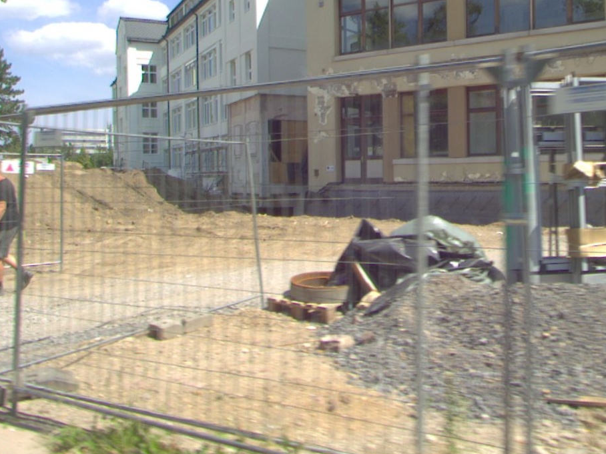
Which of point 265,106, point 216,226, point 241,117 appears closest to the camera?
point 216,226

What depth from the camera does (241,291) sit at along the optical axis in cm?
945

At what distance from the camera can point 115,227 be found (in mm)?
19894

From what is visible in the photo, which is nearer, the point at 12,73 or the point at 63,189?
the point at 63,189

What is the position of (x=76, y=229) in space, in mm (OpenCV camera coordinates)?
(-6167, 45, 18973)

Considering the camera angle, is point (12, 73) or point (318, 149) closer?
point (318, 149)

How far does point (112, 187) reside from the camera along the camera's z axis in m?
27.7

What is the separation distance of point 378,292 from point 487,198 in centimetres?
1789

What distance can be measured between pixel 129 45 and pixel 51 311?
7612 centimetres

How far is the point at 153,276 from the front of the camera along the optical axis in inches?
440

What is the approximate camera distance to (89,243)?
15.3 metres

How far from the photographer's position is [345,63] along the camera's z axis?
26883 mm

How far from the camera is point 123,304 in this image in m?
8.78

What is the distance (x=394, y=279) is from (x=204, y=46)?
2347 inches

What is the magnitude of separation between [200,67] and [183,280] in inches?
2240

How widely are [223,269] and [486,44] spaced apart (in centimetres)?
1559

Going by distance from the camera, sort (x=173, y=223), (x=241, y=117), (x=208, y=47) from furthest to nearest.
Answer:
(x=208, y=47), (x=241, y=117), (x=173, y=223)

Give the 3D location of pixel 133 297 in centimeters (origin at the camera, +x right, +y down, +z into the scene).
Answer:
(-225, 90, 921)

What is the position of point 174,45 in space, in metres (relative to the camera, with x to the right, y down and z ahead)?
(-14.61, -20.20, 76.62)

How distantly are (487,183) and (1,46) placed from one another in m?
69.8

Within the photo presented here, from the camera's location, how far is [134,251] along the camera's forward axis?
14.2m

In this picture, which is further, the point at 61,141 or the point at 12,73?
the point at 12,73

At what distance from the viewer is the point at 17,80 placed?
77654mm
